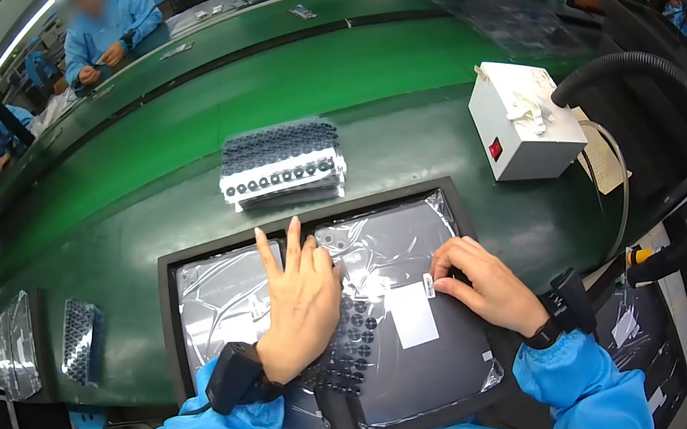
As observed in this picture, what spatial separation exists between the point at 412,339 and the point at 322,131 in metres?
0.30

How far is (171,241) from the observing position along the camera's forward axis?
1.378ft

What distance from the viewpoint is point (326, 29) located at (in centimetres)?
62.2

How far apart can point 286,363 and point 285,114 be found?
41.6 centimetres

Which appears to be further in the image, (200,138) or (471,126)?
(200,138)

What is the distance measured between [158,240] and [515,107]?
56.9 cm

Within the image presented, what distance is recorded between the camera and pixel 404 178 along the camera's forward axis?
417 millimetres

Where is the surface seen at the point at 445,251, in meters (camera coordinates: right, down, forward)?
(0.110, 0.039, 0.304)

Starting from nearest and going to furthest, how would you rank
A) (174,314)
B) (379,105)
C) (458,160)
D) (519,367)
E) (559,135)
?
(519,367)
(559,135)
(174,314)
(458,160)
(379,105)

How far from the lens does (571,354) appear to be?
0.21m

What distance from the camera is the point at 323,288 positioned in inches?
11.29

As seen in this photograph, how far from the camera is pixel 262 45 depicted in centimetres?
62.2

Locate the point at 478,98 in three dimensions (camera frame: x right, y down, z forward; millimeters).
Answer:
(212, -187, 409)

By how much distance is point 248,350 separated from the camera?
8.93 inches

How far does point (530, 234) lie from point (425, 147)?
209 millimetres

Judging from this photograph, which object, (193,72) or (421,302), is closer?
(421,302)

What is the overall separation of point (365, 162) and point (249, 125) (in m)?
0.24

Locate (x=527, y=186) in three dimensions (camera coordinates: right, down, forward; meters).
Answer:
(0.286, -0.047, 0.395)

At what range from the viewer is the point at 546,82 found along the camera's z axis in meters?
0.34

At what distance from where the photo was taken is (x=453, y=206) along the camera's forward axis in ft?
1.17

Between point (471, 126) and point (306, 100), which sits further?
point (306, 100)

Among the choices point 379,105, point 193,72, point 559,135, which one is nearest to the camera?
point 559,135

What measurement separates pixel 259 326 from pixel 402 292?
7.06 inches
